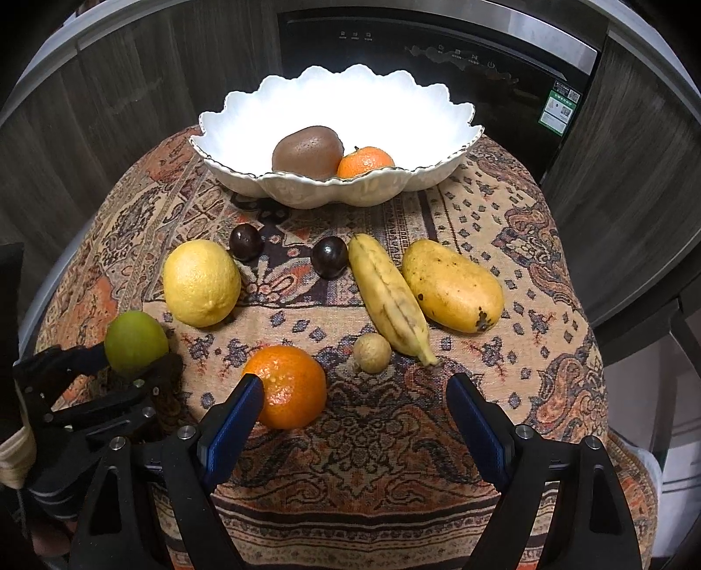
How far into the scene is the point at x=150, y=194, counting from the camera?
Answer: 9.7 inches
Of the point at x=215, y=150 and the point at x=131, y=364, which sits deeper in the scene?
Answer: the point at x=215, y=150
Tell me the distance from the viewpoint to the point at x=437, y=172.
Answer: 6.8 inches
Tell me the distance from the viewpoint to the point at x=552, y=407.
Answer: 5.7 inches
Could you estimate how far the point at x=477, y=269 is from the camera?
Answer: 6.2 inches
For this image, determine the depth of the point at x=568, y=331.
Answer: 6.7 inches
